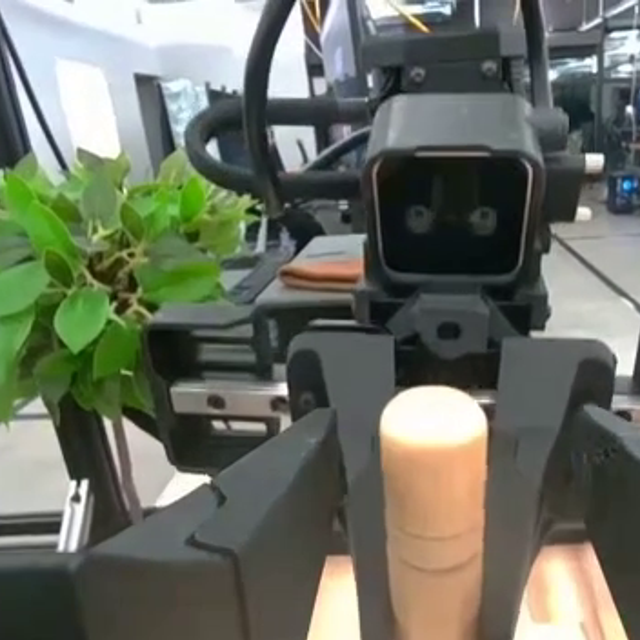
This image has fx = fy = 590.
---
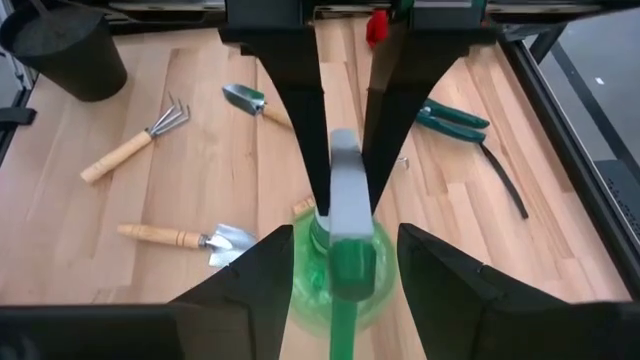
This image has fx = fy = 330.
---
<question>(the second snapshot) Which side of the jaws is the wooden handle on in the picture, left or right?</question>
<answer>Left</answer>
